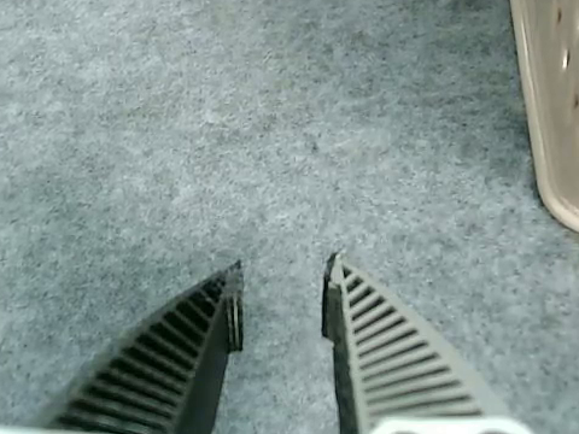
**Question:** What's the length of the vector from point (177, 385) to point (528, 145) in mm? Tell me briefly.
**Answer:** Straight-line distance, point (177, 385) to point (528, 145): 142 mm.

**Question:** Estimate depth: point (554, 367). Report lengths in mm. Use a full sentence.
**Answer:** Seen from the camera, point (554, 367) lies at a depth of 154 mm.

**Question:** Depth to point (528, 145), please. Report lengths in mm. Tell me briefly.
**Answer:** Point (528, 145) appears at a camera distance of 182 mm.

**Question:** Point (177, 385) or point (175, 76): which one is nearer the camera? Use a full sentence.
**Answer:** In this photo, of point (177, 385) and point (175, 76), the one closer to the camera is point (177, 385).

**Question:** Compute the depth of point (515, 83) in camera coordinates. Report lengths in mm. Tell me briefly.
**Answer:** Looking through the camera, point (515, 83) is about 192 mm away.

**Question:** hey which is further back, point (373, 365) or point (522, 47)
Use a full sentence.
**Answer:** Of point (373, 365) and point (522, 47), the camera is farther from point (522, 47).

